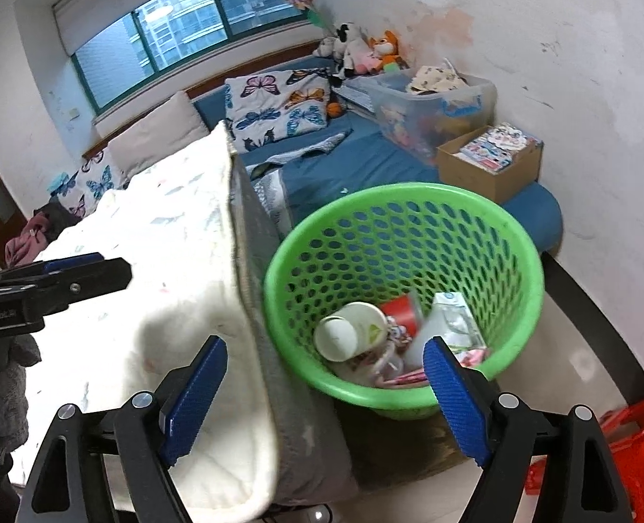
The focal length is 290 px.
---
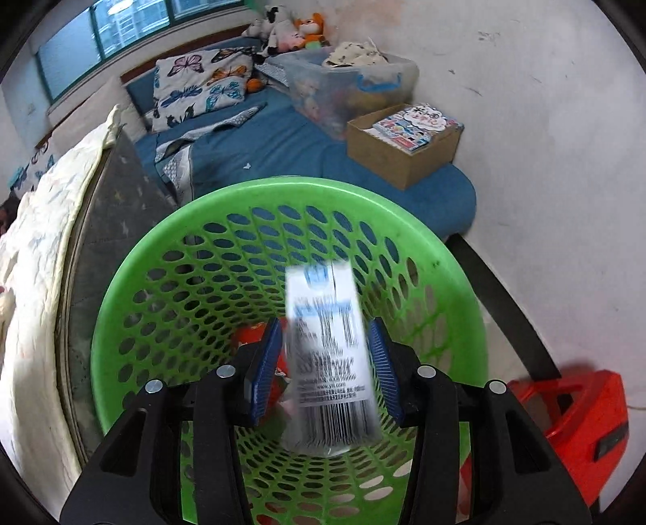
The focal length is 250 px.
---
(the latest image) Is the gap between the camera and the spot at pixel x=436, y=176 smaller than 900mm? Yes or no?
Yes.
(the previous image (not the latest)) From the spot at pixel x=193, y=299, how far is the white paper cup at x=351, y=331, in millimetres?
167
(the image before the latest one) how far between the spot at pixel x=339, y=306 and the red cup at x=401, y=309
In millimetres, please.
91
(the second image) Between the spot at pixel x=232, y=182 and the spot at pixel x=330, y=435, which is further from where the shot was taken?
spot at pixel x=232, y=182
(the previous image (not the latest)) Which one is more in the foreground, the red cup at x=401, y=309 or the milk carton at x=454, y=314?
milk carton
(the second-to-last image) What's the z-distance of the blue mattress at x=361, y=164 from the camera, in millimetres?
960
